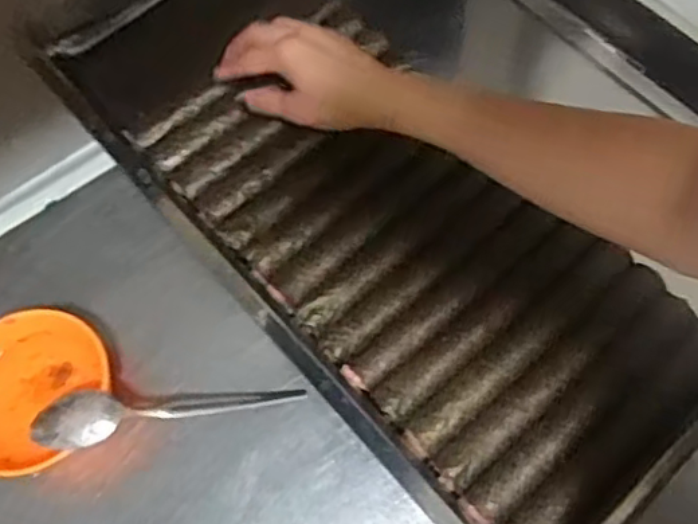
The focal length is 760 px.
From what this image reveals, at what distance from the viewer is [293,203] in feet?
1.896

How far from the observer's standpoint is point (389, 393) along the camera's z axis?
50.8 centimetres

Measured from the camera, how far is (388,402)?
0.506 metres

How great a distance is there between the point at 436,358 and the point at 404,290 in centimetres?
5.5

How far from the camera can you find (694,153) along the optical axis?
1.221 ft

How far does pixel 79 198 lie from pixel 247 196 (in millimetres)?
135

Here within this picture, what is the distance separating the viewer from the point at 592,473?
1.537ft

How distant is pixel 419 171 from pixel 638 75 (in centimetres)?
20.1

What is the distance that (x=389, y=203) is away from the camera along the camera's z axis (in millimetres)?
565

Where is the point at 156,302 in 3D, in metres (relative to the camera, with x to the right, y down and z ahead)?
(-0.145, 0.031, 0.600)

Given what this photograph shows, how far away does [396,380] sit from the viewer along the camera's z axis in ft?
1.677

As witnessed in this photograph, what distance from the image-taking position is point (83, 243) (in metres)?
0.607

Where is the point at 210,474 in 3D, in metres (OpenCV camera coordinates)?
(-0.093, 0.144, 0.533)

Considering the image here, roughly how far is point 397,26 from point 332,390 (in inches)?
15.31

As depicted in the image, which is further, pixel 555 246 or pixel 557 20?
pixel 557 20

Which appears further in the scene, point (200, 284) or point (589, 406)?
point (200, 284)

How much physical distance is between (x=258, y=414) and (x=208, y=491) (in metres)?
0.059

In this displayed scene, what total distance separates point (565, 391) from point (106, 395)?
298 millimetres

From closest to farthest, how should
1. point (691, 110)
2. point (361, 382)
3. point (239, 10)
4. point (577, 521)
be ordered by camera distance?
point (577, 521)
point (361, 382)
point (691, 110)
point (239, 10)

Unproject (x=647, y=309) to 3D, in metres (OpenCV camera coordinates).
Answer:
(0.203, 0.033, 0.498)

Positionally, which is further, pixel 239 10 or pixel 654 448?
pixel 239 10

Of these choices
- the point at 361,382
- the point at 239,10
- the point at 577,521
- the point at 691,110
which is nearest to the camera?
the point at 577,521

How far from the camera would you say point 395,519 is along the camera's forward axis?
19.81 inches
